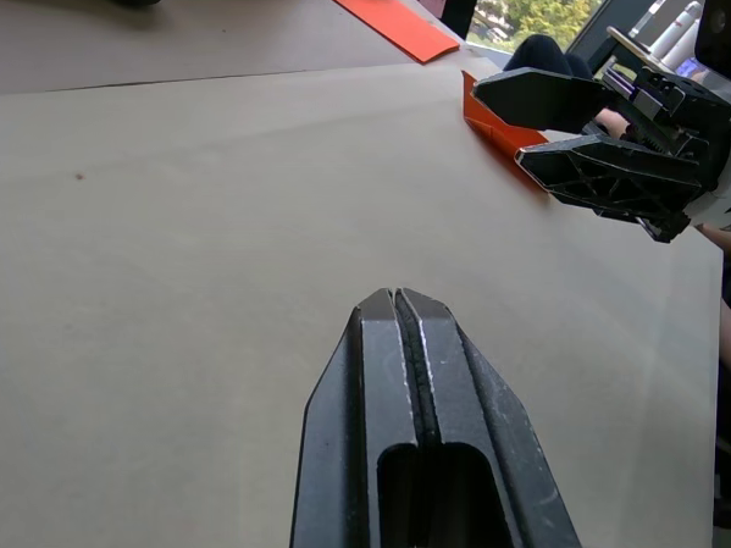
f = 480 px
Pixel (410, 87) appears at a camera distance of 19.2 inches.
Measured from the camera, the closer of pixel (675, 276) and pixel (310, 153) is pixel (310, 153).
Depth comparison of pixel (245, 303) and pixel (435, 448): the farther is pixel (245, 303).
